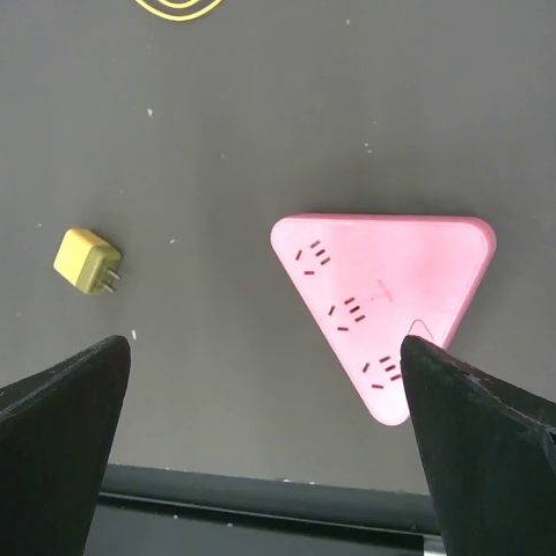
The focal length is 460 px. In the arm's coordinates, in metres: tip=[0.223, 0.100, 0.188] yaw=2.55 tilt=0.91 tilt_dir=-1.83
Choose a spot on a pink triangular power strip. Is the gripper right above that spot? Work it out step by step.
Pink triangular power strip: at (377, 278)
Going straight down, the gripper lands at: (357, 308)
Offset right in the picture: about 0.012 m
Offset up in the picture: about 0.019 m
Picture right, in the arm's axes = (cos(yaw), sin(yaw)) = (cos(2.55), sin(2.55)) = (-0.830, 0.558)
Picture up, in the arm's axes = (-sin(yaw), cos(yaw)) = (-0.558, -0.830)
Move = offset right * picture right + offset up * picture up = 0.012 * (-0.830, 0.558) + 0.019 * (-0.558, -0.830) = (-0.021, -0.009) m
New position = tip + move = (0.223, 0.100) + (-0.021, -0.009) = (0.202, 0.091) m
Distance to move = sqrt((-0.021)^2 + (-0.009)^2) = 0.023 m
Lined up (within 0.02 m)? 0.023 >= 0.02, so no
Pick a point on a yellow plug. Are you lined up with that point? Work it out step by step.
Yellow plug: at (86, 260)
Going straight down, the gripper lands at: (357, 308)
Offset right in the picture: about -0.224 m
Offset up in the picture: about 0.031 m
Picture right, in the arm's axes = (cos(yaw), sin(yaw)) = (cos(2.55), sin(2.55)) = (-0.830, 0.558)
Picture up, in the arm's axes = (-sin(yaw), cos(yaw)) = (-0.558, -0.830)
Move = offset right * picture right + offset up * picture up = -0.224 * (-0.830, 0.558) + 0.031 * (-0.558, -0.830) = (0.169, -0.151) m
New position = tip + move = (0.223, 0.100) + (0.169, -0.151) = (0.392, -0.051) m
Distance to move = sqrt(0.169^2 + (-0.151)^2) = 0.227 m
Lined up (within 0.02 m)? 0.227 >= 0.02, so no
